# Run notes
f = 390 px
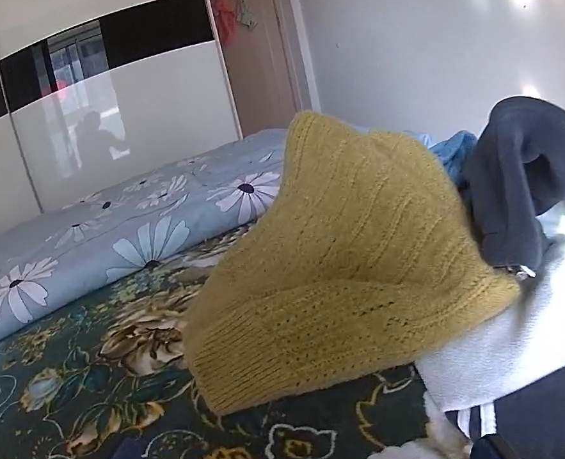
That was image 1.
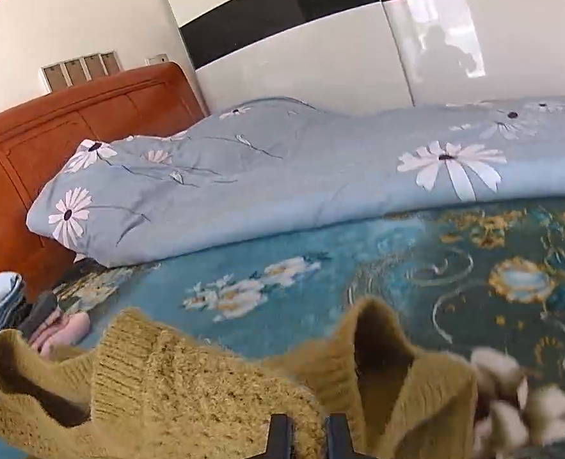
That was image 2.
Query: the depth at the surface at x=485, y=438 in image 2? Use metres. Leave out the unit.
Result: 0.20
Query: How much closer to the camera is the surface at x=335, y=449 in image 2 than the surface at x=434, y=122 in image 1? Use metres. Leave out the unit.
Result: 2.13
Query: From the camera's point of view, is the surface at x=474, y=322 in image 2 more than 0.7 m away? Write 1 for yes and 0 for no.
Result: 0
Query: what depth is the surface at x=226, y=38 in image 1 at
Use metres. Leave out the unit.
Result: 3.29
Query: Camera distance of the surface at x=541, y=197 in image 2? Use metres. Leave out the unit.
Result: 0.50
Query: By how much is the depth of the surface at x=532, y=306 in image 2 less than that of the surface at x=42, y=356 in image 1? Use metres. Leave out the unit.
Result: 0.15
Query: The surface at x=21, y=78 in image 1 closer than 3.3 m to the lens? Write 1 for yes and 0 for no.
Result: 1
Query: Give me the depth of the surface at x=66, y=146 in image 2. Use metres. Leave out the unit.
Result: 1.23
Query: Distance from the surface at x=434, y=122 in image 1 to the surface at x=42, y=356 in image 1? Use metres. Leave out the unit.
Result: 2.32
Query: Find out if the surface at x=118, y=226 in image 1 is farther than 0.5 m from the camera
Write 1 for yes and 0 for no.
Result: 1
